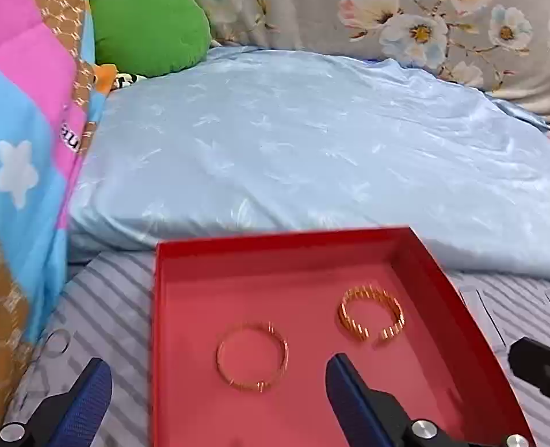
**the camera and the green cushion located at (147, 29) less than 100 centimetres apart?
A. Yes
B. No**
A.

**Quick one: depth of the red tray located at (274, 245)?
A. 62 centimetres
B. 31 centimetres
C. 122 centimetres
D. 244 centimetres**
B.

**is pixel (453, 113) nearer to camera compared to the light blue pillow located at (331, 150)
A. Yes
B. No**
B.

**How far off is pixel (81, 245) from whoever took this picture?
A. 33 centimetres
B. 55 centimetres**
A.

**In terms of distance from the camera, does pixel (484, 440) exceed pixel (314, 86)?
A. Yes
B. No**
B.

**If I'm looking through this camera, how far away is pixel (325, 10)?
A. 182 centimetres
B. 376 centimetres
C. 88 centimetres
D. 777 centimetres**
C.

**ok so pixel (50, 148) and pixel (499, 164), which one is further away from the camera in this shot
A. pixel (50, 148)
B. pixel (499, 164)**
B.

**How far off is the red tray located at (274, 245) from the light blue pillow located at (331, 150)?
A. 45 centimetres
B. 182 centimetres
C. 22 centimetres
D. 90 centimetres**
C.

